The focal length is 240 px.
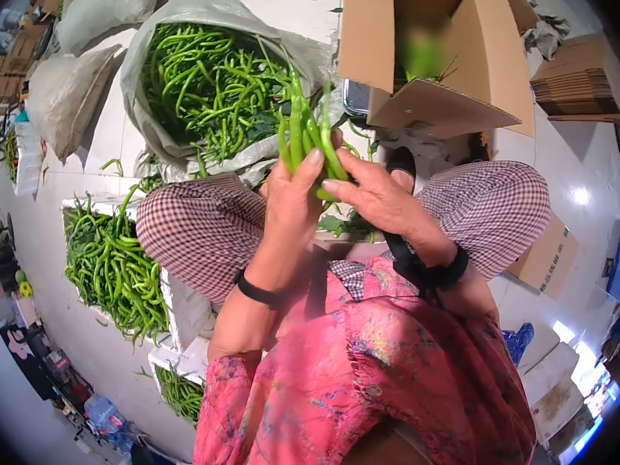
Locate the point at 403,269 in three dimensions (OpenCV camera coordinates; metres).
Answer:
(0.134, 0.054, 0.322)

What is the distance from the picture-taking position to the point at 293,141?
24.3 centimetres

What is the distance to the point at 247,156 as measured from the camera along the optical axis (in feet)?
1.933

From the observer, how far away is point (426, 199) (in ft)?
1.480

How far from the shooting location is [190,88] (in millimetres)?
511

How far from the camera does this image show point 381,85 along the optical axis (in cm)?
28.2

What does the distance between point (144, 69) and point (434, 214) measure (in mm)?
825

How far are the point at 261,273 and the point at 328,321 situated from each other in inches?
4.14

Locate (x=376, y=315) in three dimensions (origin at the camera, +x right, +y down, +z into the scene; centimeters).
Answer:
(8.2, 10.4, 27.6)

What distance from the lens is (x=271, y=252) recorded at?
10.87 inches

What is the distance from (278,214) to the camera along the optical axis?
10.15 inches

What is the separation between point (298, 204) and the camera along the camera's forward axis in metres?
0.254

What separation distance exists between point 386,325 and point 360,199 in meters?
0.153

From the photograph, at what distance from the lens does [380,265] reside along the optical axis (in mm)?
412

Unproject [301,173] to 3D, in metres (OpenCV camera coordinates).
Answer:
(-0.009, -0.063, 0.248)

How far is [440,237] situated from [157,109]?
74.2 cm

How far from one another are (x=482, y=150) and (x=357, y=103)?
42.0 cm
